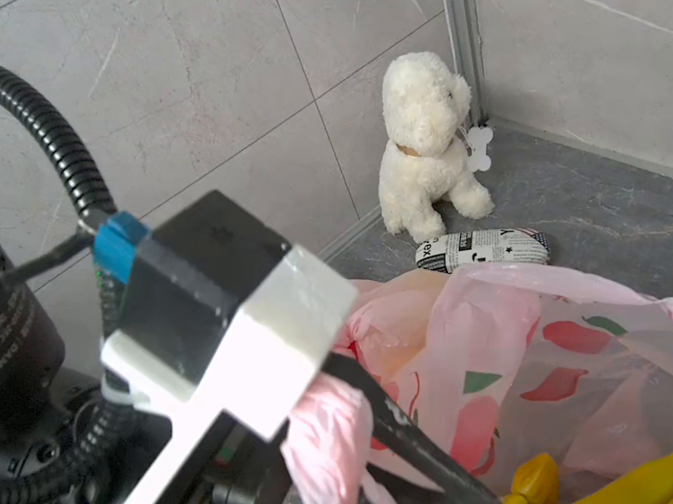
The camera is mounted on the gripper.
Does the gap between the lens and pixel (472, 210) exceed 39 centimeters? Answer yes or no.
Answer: yes
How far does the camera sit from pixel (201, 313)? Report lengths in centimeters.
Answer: 10.0
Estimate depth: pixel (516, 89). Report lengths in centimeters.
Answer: 75.3
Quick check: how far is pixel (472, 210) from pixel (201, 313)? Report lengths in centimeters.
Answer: 59.1
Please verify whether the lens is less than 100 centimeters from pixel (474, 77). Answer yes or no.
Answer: yes
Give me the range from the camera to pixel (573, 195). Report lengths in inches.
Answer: 24.5
